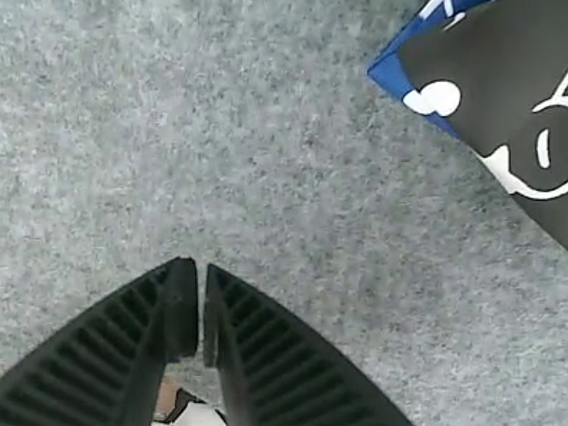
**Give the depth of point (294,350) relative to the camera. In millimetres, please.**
107

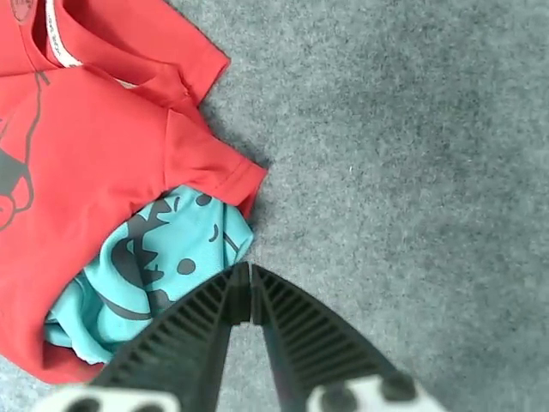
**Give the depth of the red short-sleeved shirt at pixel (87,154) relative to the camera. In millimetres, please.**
212

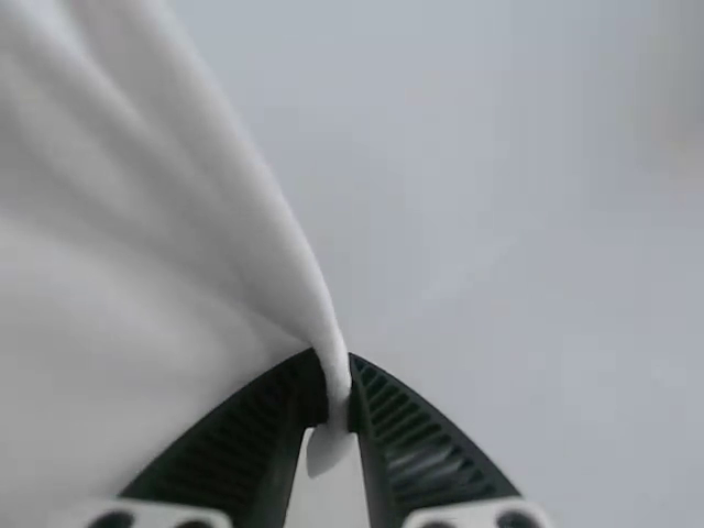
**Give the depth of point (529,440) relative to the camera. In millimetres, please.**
306

